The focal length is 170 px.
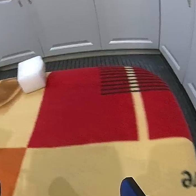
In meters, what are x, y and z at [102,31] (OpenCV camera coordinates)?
(0.052, -0.495, 1.220)

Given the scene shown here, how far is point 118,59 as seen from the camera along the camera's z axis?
1297 millimetres

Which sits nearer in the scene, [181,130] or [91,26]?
[181,130]

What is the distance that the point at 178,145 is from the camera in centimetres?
17.1

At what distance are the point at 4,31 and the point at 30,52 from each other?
28.7cm

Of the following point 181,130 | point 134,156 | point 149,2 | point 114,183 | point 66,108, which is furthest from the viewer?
point 149,2

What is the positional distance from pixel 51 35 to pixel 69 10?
0.244 m

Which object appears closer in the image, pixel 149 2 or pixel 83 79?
pixel 83 79

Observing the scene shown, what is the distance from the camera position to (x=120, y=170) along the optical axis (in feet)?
0.506

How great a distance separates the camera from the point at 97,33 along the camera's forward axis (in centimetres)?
123.3

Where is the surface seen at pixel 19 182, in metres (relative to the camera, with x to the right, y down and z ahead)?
(-0.078, 0.085, 0.147)

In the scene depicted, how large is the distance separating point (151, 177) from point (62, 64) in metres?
1.259

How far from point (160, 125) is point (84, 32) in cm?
116.2

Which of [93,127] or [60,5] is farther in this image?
[60,5]

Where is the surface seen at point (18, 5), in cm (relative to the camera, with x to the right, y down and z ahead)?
(-50.1, -69.1, 101.4)

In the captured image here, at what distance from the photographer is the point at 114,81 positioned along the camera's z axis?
256 mm

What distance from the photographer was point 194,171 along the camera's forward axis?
0.150 meters

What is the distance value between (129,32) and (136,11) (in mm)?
178

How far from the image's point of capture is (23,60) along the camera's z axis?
1.327m

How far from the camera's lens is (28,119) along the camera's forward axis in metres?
0.213

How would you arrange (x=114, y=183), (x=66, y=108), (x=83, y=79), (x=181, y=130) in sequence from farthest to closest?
(x=83, y=79) > (x=66, y=108) > (x=181, y=130) > (x=114, y=183)

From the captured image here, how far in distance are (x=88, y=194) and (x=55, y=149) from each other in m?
0.062

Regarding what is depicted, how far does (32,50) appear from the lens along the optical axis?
1.284 meters
